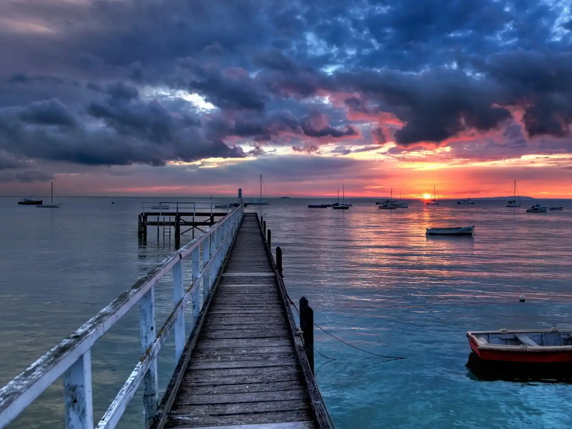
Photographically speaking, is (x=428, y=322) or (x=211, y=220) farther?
(x=211, y=220)

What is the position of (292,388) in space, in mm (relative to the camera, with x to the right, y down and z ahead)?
(78, 2001, 5080)

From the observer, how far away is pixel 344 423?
9026mm

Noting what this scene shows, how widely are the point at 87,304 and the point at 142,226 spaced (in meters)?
30.1

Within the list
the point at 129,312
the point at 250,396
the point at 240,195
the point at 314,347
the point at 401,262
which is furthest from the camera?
the point at 240,195

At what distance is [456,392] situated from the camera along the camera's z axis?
1025cm

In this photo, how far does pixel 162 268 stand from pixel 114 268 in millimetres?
26003

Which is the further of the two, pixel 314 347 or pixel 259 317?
pixel 314 347

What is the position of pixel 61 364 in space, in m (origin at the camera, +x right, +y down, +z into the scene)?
(-1.09, 0.73, 2.22)

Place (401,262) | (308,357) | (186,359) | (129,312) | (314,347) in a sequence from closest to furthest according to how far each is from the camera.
(186,359)
(308,357)
(314,347)
(129,312)
(401,262)

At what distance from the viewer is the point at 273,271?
12625 millimetres

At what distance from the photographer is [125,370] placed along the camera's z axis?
11.6 m

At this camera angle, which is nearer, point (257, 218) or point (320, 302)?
point (320, 302)

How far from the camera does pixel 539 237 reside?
5034 cm

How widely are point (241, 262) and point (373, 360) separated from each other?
5155 millimetres

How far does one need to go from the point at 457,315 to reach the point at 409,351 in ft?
15.5

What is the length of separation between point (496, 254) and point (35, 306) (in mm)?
32346

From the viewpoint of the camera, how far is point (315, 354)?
1267 centimetres

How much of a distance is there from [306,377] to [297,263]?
25317 mm

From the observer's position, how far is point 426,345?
13223mm

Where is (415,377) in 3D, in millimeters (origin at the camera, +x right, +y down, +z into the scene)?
(3293, 4143, 11003)

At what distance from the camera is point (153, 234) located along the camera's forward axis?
5596 cm

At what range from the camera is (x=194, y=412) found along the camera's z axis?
15.0 feet
